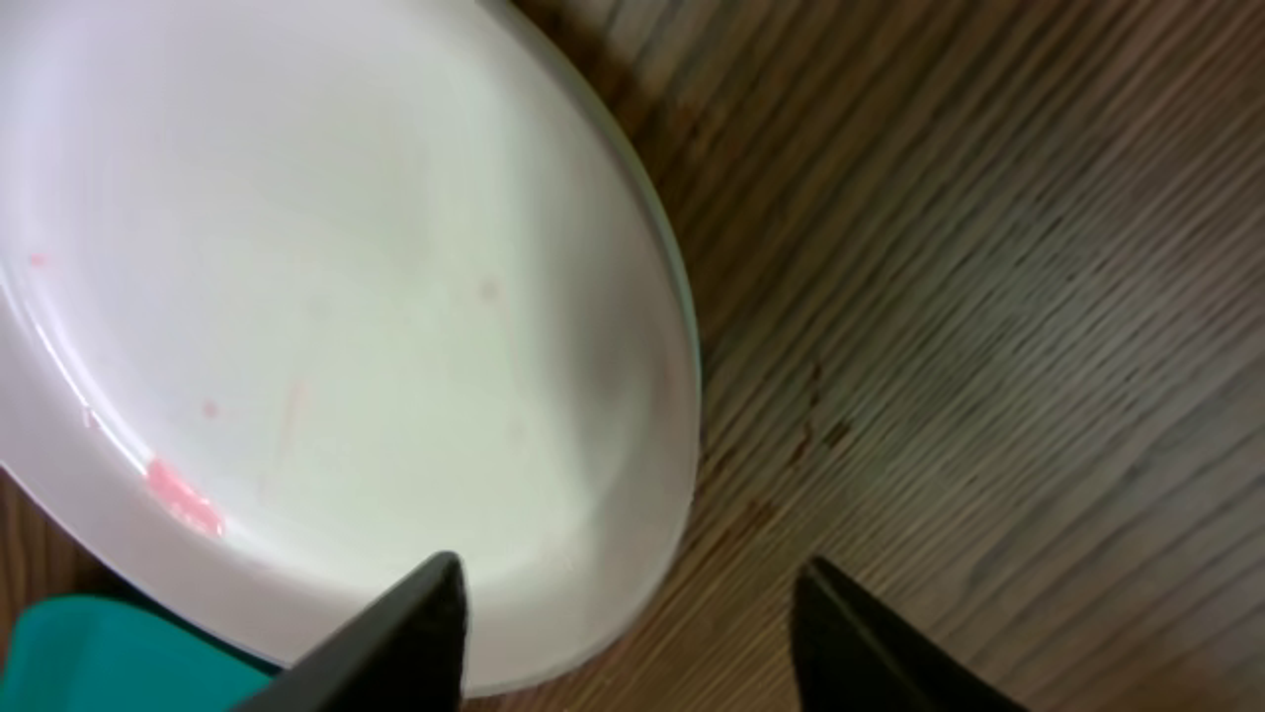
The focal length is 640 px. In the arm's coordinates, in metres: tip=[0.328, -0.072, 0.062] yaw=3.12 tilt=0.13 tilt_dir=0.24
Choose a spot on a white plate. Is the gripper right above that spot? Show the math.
White plate: at (348, 339)
Where the gripper would land: (659, 400)
Error right in the image ≈ -0.073 m
Error up in the image ≈ 0.009 m
Image right, in the arm's axes = (cos(yaw), sin(yaw)) = (cos(3.12), sin(3.12)) = (-1.000, 0.022)
Image up, in the arm's axes = (-sin(yaw), cos(yaw)) = (-0.022, -1.000)
Move = error right × image right + error up × image up = -0.073 × (-1.000, 0.022) + 0.009 × (-0.022, -1.000) = (0.073, -0.011) m
Target = tip + move = (0.328, -0.072) + (0.073, -0.011) = (0.401, -0.083) m
Length of the move = √(0.073² + (-0.011)²) = 0.074 m
Lined up (within 0.02 m)? 0.074 ≥ 0.02, so no
